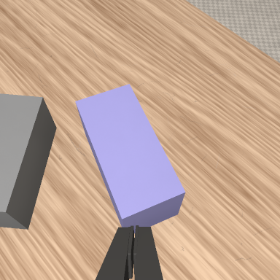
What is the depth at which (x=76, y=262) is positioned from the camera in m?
0.235

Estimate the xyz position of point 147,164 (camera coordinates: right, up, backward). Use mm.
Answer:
(5, -18, -216)

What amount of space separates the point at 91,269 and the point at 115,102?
127 millimetres

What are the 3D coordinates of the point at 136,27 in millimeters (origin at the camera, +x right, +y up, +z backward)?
(-4, 131, -361)

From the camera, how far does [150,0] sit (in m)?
0.385

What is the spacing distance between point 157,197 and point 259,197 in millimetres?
104

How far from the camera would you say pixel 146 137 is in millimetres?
228

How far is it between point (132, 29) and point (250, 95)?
15.3cm

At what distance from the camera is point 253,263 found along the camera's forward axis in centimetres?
23.2

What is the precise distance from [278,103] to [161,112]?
11.8 centimetres

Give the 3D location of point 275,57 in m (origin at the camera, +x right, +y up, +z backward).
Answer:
(0.574, 0.346, -1.290)

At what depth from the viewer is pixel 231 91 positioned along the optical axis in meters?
0.314

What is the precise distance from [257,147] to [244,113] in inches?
1.51

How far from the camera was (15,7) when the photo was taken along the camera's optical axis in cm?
37.7

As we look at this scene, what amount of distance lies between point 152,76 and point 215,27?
107 mm

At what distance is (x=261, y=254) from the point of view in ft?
0.772

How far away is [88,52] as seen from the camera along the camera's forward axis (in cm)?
34.1

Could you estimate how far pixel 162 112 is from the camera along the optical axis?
11.86 inches
